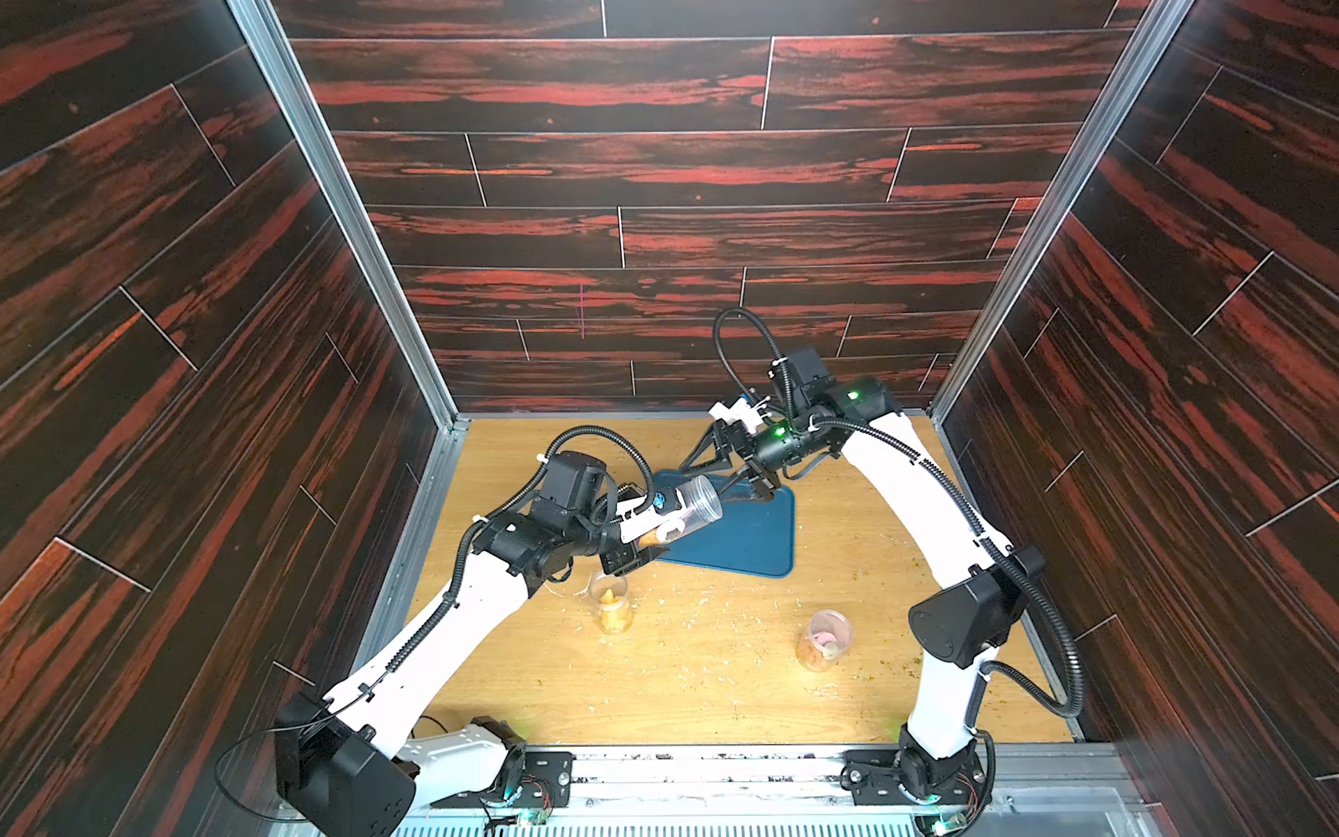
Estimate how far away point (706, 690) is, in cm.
84.0
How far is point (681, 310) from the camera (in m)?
1.016
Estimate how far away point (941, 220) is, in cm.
89.0
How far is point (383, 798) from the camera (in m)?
0.411
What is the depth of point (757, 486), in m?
0.682
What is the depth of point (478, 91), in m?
0.740
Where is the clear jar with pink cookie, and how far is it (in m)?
(828, 640), 0.837 m
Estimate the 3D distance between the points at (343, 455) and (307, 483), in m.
0.089
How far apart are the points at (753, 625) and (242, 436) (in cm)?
81.1
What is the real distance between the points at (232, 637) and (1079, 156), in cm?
139.5
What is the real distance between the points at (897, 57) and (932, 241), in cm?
30.8
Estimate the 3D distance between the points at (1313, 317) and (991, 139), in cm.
47.4
